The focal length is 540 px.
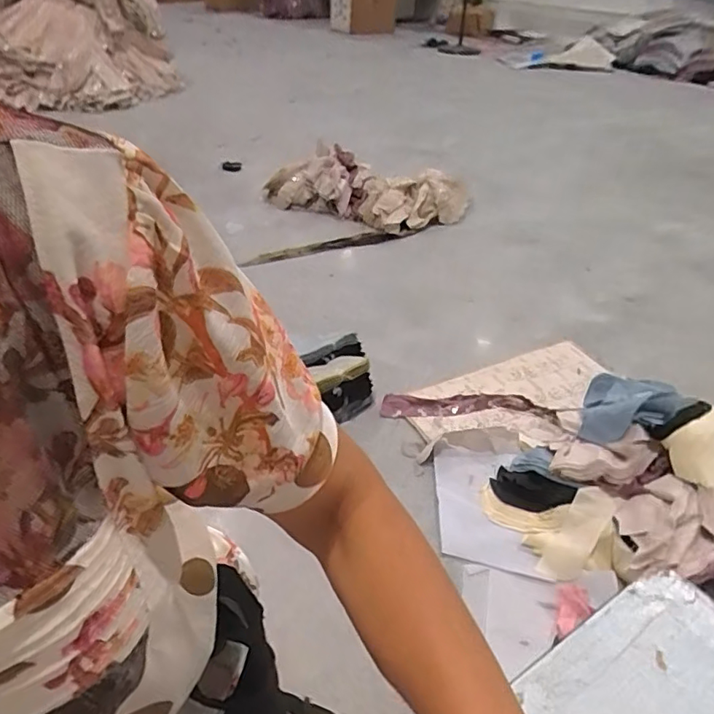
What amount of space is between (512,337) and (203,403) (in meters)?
1.253

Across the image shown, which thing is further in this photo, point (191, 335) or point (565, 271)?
point (565, 271)

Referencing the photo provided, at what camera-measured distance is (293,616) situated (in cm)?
83.7

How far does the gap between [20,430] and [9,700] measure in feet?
0.350

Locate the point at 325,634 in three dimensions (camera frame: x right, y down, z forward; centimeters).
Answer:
(-4.7, 41.5, 80.7)

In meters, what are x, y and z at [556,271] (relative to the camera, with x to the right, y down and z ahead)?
(0.595, -0.255, 1.605)

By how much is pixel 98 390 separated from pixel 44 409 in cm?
1.8

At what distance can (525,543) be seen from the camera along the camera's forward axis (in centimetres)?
89.6

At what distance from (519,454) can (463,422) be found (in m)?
0.148

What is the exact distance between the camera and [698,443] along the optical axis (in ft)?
2.688

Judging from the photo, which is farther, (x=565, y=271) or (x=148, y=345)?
(x=565, y=271)

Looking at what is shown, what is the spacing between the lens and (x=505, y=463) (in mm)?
1026

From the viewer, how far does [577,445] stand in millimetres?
960

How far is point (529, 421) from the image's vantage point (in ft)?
3.722

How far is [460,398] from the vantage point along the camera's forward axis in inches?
45.93

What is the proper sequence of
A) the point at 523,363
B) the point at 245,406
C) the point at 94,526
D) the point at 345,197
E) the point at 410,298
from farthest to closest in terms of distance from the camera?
the point at 345,197, the point at 410,298, the point at 523,363, the point at 245,406, the point at 94,526

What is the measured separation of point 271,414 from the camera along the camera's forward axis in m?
0.251

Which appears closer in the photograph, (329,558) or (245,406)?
(245,406)

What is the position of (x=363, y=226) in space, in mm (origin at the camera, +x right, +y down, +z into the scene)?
(23, -438, 1816)

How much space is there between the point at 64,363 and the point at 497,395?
3.467 ft

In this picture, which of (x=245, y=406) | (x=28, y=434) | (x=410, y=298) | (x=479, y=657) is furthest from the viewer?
(x=410, y=298)

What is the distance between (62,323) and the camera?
0.597 feet

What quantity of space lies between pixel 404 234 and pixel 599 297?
0.616 m
